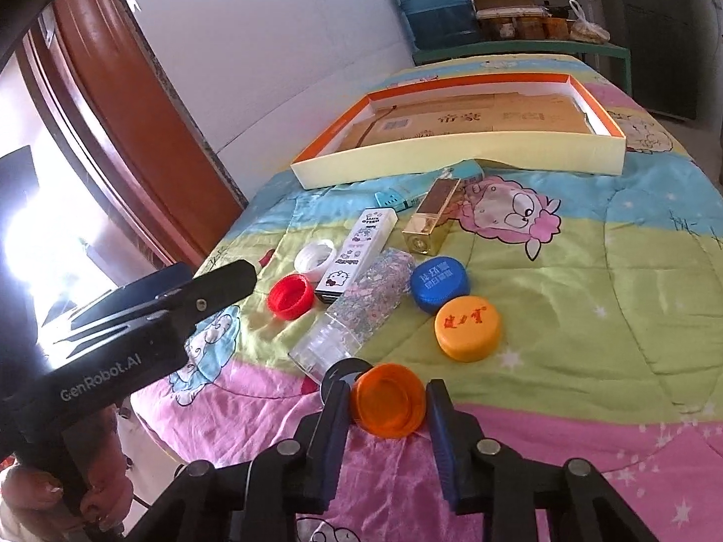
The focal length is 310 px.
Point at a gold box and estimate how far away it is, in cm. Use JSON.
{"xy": [424, 232], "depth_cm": 17.1}
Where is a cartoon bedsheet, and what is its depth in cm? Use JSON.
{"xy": [643, 356], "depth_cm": 10.3}
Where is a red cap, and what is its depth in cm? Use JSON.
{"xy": [292, 295], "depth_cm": 19.5}
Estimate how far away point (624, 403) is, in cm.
9.6
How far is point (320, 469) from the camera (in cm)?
7.0
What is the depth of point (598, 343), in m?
0.116
